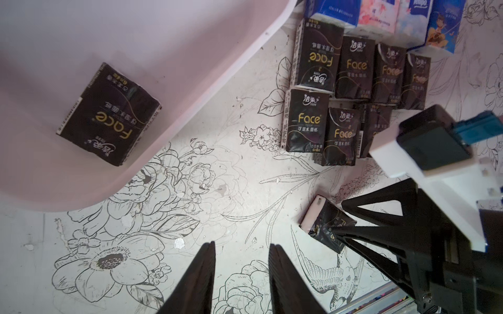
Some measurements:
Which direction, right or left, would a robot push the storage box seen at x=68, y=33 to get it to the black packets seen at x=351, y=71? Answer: right
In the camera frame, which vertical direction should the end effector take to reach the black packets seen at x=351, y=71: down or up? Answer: up
